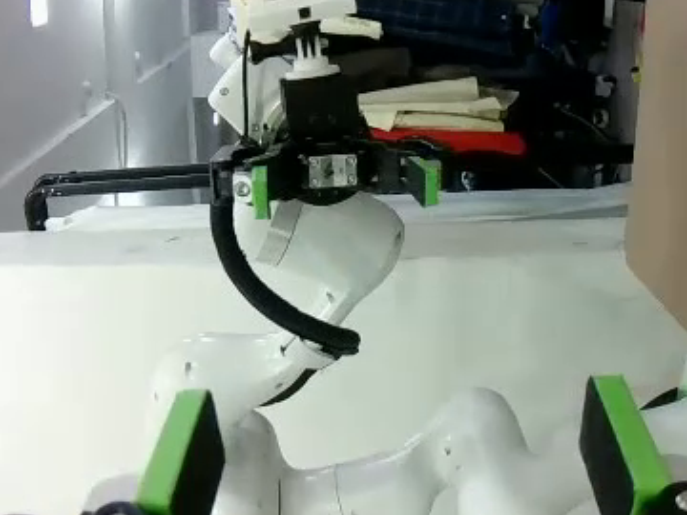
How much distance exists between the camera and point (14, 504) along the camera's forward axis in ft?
6.93

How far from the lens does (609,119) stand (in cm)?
270.2

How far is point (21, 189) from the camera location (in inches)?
101.68

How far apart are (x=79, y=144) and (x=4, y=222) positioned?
76.0 cm

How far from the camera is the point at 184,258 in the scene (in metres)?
1.81

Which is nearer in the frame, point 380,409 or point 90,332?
point 90,332

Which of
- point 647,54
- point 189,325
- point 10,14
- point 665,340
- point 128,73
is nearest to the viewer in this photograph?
point 647,54

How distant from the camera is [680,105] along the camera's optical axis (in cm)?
70.7

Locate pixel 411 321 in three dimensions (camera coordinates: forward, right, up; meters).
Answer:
(1.985, 0.194, -0.186)

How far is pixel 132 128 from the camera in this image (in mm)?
3655

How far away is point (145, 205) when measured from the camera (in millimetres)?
2344

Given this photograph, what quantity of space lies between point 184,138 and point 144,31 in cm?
84.5

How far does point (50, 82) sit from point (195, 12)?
216.4cm

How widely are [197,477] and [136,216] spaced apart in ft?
7.08

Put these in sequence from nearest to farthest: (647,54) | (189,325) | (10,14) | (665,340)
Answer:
(647,54) < (189,325) < (665,340) < (10,14)

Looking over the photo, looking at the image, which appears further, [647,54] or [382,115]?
[382,115]

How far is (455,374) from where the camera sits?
2063 mm

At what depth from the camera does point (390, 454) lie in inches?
34.10

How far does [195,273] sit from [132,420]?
53.4cm

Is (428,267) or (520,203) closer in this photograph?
(428,267)

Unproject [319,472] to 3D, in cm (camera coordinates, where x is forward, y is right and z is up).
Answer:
(83.6, -3.2, -26.8)

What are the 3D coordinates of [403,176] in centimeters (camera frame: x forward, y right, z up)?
(43.2, 3.8, 5.1)

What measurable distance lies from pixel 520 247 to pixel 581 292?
0.794 ft
